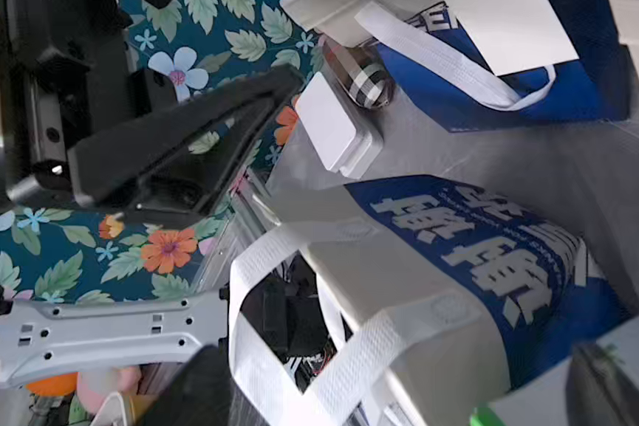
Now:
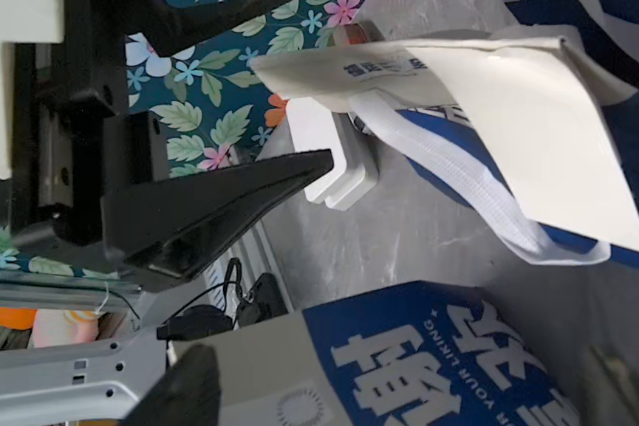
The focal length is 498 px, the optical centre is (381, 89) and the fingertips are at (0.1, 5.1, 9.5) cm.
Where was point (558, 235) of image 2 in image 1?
[519, 82]
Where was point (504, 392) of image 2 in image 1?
[507, 220]
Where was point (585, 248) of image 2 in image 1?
[539, 84]
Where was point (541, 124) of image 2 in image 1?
out of view
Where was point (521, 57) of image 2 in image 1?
out of view
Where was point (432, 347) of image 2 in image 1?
[447, 204]
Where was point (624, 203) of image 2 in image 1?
[556, 29]
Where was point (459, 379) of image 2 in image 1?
[471, 217]
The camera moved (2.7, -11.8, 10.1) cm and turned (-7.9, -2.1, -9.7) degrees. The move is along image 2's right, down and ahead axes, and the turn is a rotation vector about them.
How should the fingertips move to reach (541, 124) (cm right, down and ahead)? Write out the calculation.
Match in image 1: out of view, so can't triangulate
Depth ≈ 20.9 cm
Right of the camera = (x - centre x) * depth / focal length = (541 - 381) * 20.9 / 498 = 6.7 cm
Down from the camera = (y - centre y) * depth / focal length = (124 - 89) * 20.9 / 498 = 1.5 cm
Offset = (right, down, depth) - fingertips = (6.7, 1.5, 20.9) - (0.1, 5.1, 9.5) = (6.6, -3.6, 11.4) cm
Between the fingers? no
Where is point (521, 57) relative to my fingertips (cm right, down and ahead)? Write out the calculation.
Match in image 1: out of view, so can't triangulate
Depth ≈ 18.2 cm
Right of the camera = (x - centre x) * depth / focal length = (521 - 381) * 18.2 / 498 = 5.1 cm
Down from the camera = (y - centre y) * depth / focal length = (57 - 89) * 18.2 / 498 = -1.2 cm
Offset = (right, down, depth) - fingertips = (5.1, -1.2, 18.2) - (0.1, 5.1, 9.5) = (5.0, -6.3, 8.7) cm
Between the fingers? no
